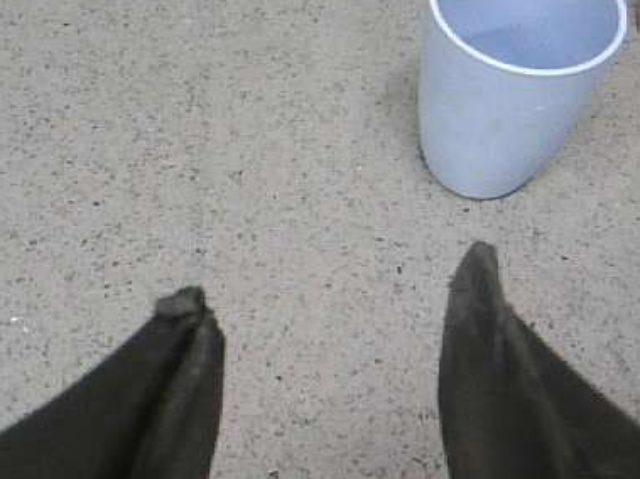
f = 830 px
Pixel column 379, row 356 appears at a camera distance of 35 centimetres.
From where the picture was taken, pixel column 200, row 272 is about 37 centimetres away.
Of the two, pixel column 559, row 4 and pixel column 620, row 439, the one nearest the camera is pixel column 620, row 439.
From pixel column 620, row 439 to pixel column 200, row 272 it is 30 centimetres.
From the viewpoint of this photo, pixel column 262, row 105 is 42 centimetres away.
Pixel column 294, row 188 appears at a camera distance of 40 centimetres.
The distance between the lens and pixel column 441, row 123 is 35 centimetres.
